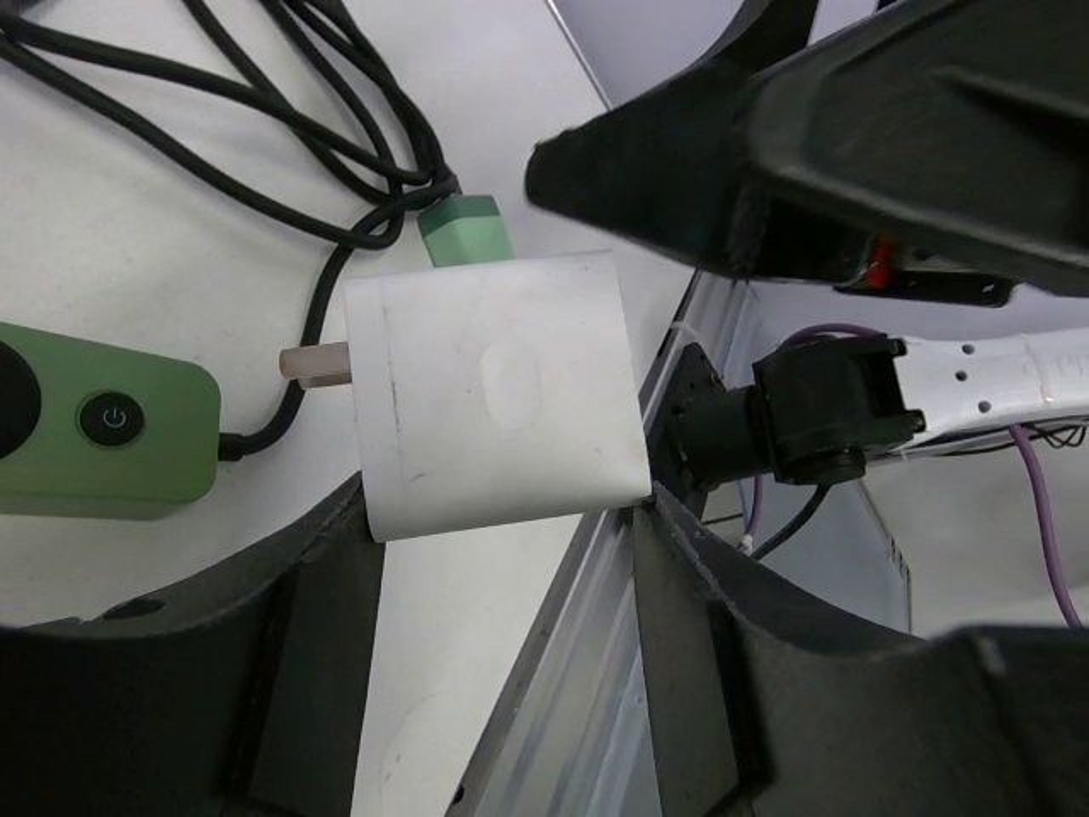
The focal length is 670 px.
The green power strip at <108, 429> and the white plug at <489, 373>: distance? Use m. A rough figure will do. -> Around 0.13 m
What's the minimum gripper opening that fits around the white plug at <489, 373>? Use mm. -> Around 53 mm
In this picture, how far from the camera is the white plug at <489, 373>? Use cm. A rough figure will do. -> Around 13 cm
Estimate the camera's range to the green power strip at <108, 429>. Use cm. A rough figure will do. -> Around 18 cm
